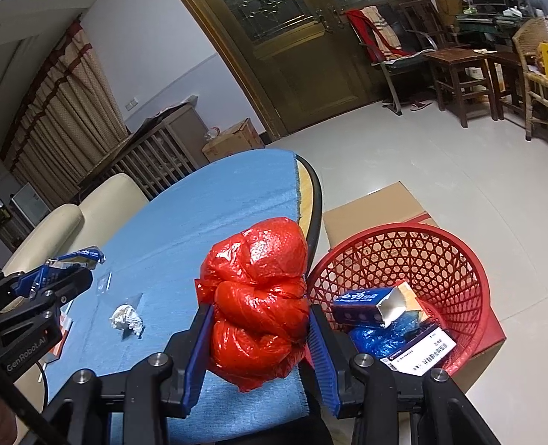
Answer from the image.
the surface at 291,147 depth (from camera) ... 237.5 centimeters
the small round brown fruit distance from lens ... not in the image
the surface at 175,324 z-depth ... 33.1 centimeters
sensor-to-red basket located at 463,272 distance ... 26.5 centimeters
viewer distance to the red plastic bag ... 9.5 centimeters
